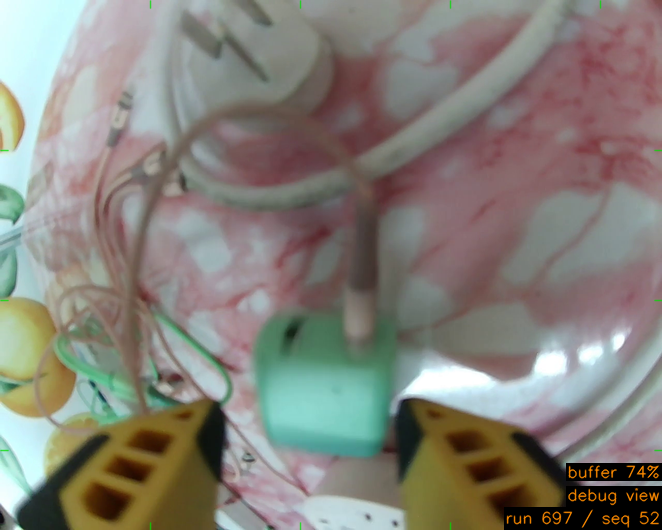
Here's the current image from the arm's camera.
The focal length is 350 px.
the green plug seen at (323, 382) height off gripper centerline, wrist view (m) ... 0.013 up
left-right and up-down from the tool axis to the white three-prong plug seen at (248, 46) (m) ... 0.022 to the left, 0.099 up
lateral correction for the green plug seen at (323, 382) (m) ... 0.001 to the right
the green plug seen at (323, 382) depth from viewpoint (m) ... 0.088
